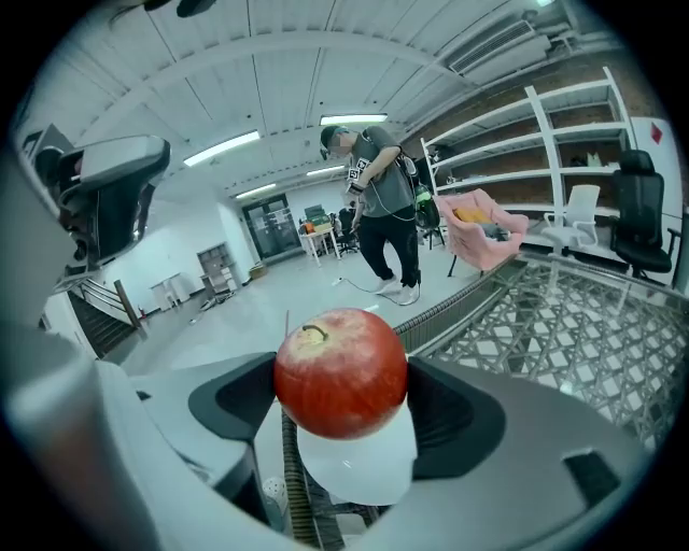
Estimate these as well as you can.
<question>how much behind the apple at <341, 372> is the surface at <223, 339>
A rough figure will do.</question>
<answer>1.6 metres</answer>
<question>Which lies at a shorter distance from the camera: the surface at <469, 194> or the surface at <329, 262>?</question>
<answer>the surface at <469, 194></answer>
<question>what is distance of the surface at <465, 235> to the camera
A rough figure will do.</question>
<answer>1.0 metres</answer>
